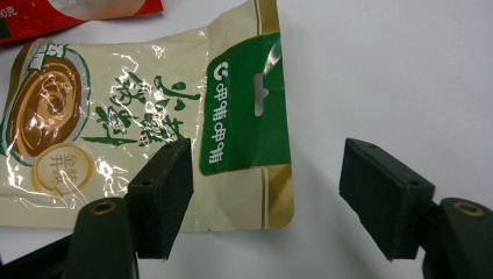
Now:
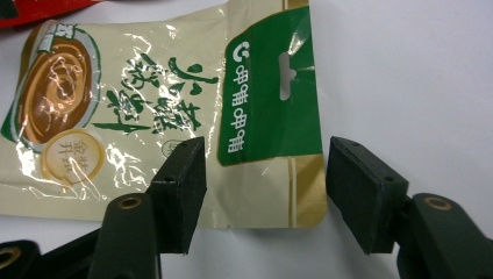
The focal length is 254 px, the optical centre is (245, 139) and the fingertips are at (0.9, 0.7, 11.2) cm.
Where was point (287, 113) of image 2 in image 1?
[261, 127]
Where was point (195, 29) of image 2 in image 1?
[179, 49]
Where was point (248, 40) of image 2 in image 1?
[227, 60]
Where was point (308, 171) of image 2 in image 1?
[279, 179]
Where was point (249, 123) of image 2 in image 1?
[228, 136]
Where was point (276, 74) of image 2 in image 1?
[251, 93]
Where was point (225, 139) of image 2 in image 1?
[207, 151]
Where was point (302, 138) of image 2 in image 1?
[274, 150]
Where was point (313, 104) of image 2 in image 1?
[283, 119]
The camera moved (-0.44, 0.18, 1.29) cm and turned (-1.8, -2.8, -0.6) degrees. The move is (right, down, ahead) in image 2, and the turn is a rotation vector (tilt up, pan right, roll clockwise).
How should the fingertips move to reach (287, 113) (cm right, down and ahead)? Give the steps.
Same point in image 1: (261, 127)
Lens distortion: small, but the point shifts too little to triangulate reliably
Depth by eye ≈ 10.4 cm
Right of the camera = (x − centre x) × depth / focal length = (287 − 245) × 10.4 / 254 = 1.7 cm
Down from the camera = (y − centre y) × depth / focal length = (113 − 139) × 10.4 / 254 = -1.1 cm
Offset = (right, down, depth) − fingertips = (1.7, -1.1, 10.4) − (0.9, 0.7, 11.2) = (0.8, -1.8, -0.8) cm
Between the fingers? no
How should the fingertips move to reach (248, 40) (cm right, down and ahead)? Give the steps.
Same point in image 1: (227, 60)
Lens distortion: small, but the point shifts too little to triangulate reliably
Depth by eye ≈ 13.2 cm
Right of the camera = (x − centre x) × depth / focal length = (248 − 245) × 13.2 / 254 = 0.2 cm
Down from the camera = (y − centre y) × depth / focal length = (40 − 139) × 13.2 / 254 = -5.1 cm
Offset = (right, down, depth) − fingertips = (0.2, -5.1, 13.2) − (0.9, 0.7, 11.2) = (-0.7, -5.8, 2.0) cm
Between the fingers? no
